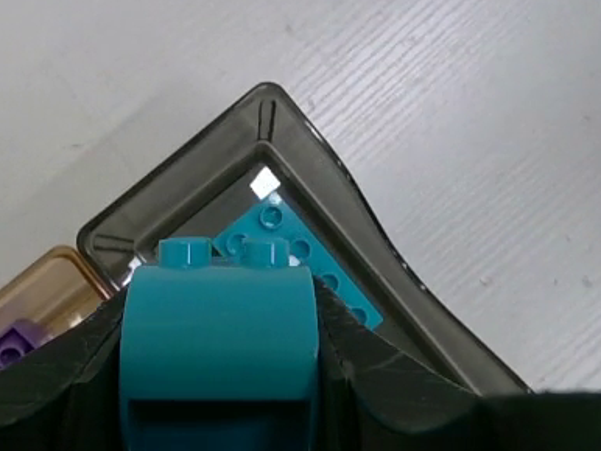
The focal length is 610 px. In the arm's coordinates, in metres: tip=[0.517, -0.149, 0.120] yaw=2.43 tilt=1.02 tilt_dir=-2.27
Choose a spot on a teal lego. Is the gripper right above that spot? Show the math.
Teal lego: pixel (220, 333)
Going straight down, the gripper lands at: (226, 288)
Offset right in the image ≈ 0.002 m
Offset up in the image ≈ -0.009 m
Image right, in the arm's axes = (cos(yaw), sin(yaw)) = (cos(2.43), sin(2.43)) = (-0.757, 0.653)
Image up, in the arm's axes = (-sin(yaw), cos(yaw)) = (-0.653, -0.757)
Move = offset right × image right + offset up × image up = 0.002 × (-0.757, 0.653) + (-0.009) × (-0.653, -0.757) = (0.004, 0.008) m
New position = tip + move = (0.517, -0.149) + (0.004, 0.008) = (0.521, -0.141) m
Length of the move = √(0.004² + 0.008²) = 0.009 m
Lined up (within 0.02 m)? 0.009 < 0.02, so yes
